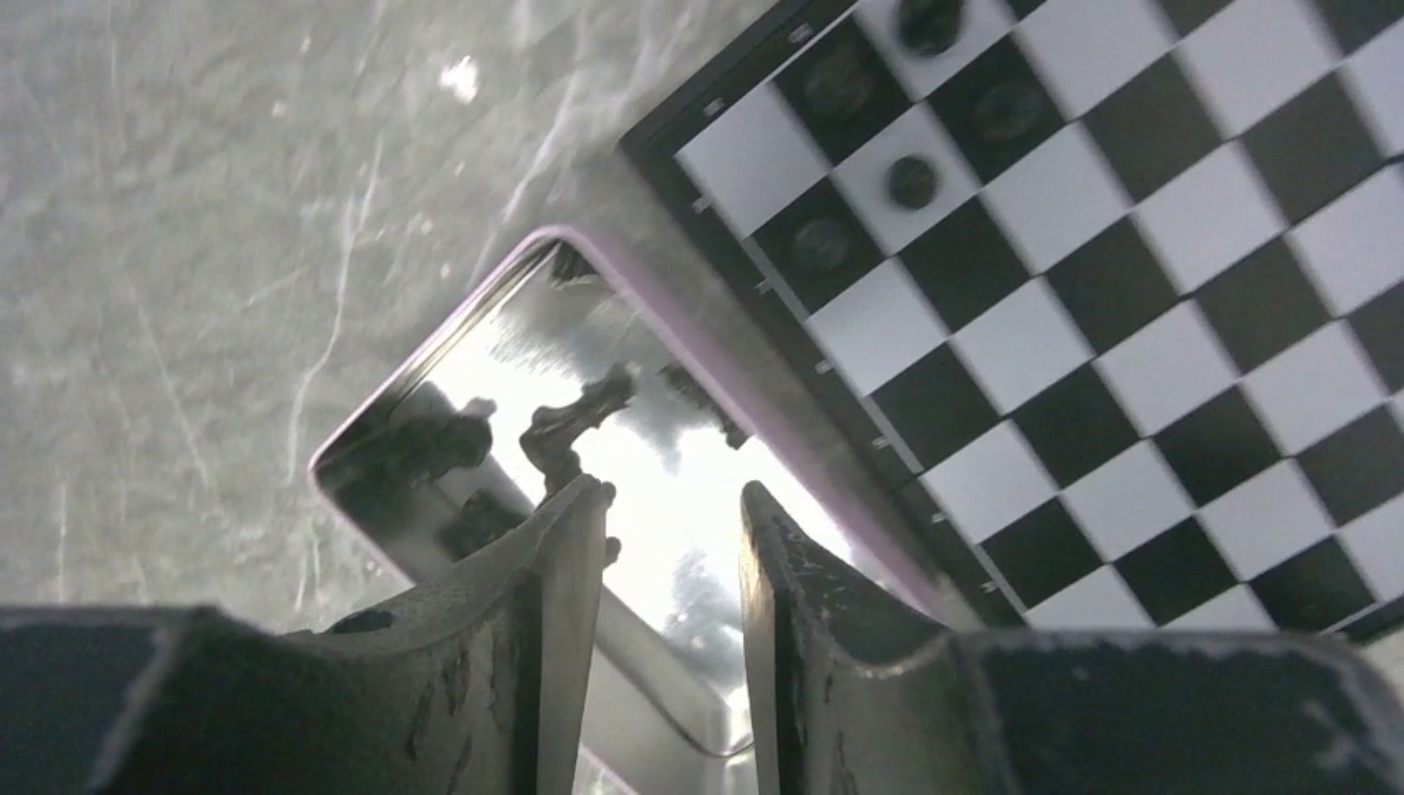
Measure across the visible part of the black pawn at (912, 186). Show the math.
Real size ≈ 1.5 cm
Endpoints: (912, 156), (912, 209)
Size in pixels = 209 − 156 = 53 px
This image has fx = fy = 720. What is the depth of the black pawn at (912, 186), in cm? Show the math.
Distance = focal length × real size ÷ size in pixels = 720 × 1.5 ÷ 53 = 20.4 cm
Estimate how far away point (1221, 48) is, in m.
0.197
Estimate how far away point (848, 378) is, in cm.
22.9
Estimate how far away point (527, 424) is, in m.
0.256
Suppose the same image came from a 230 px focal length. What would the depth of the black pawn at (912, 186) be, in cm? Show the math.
Distance = focal length × real size ÷ size in pixels = 230 × 1.5 ÷ 53 = 6.5 cm
